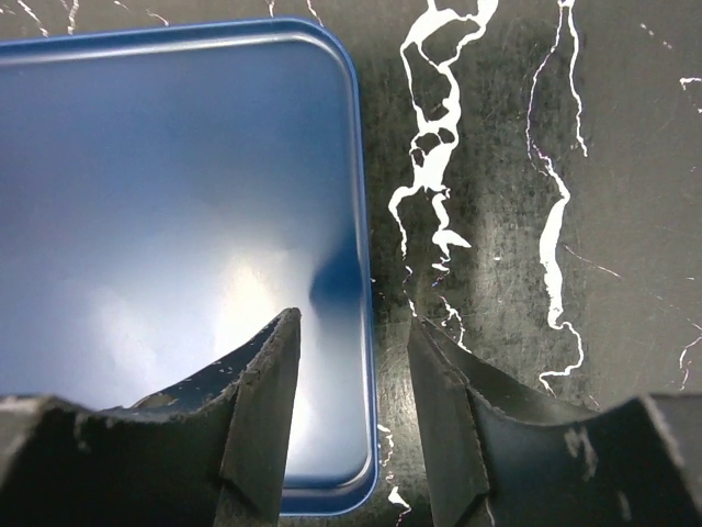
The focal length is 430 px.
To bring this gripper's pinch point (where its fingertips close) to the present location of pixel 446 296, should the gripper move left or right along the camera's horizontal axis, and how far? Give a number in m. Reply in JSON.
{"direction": "right", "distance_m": 0.036}

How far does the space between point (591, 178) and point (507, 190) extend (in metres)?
0.029

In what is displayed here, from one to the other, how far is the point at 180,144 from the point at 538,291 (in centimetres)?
14.1

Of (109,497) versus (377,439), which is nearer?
(109,497)

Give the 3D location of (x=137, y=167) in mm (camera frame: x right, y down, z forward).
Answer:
(-80, -37, 157)

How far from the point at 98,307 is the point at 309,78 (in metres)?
0.123

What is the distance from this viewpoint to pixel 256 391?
9.3 cm

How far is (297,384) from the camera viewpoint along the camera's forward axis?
175mm

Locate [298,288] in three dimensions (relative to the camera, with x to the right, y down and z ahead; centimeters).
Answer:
(-2.2, 0.8, 16.4)

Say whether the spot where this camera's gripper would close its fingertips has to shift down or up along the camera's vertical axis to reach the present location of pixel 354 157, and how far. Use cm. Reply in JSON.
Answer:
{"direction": "up", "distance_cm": 5.8}

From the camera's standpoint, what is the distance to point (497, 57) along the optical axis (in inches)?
5.52

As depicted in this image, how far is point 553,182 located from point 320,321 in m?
0.098

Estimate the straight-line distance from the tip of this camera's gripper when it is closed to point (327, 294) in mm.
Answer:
20

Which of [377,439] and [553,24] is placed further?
[377,439]

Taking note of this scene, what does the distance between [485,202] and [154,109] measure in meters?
0.122

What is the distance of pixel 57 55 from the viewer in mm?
149

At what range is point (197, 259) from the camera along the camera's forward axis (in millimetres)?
164

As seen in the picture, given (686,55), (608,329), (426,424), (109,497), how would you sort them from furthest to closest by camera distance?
1. (608,329)
2. (686,55)
3. (426,424)
4. (109,497)

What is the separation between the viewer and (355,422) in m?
0.177

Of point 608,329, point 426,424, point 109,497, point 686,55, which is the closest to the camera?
point 109,497

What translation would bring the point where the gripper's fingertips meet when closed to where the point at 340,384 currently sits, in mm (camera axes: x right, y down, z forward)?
(-4, 28, 24)

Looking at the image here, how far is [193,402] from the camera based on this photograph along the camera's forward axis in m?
0.075

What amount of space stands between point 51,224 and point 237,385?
130mm

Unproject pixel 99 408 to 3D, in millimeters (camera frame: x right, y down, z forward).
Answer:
(-111, 61, 184)

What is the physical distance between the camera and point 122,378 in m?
0.179

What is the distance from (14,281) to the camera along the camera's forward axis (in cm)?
17.2
